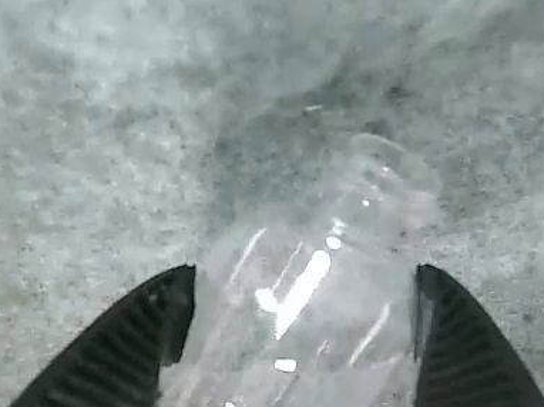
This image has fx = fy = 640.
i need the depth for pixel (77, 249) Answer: about 14.3 centimetres
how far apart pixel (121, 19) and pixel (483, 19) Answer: about 6.8 centimetres
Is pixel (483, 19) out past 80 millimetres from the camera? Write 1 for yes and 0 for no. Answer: 1
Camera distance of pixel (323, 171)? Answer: about 13.5 centimetres
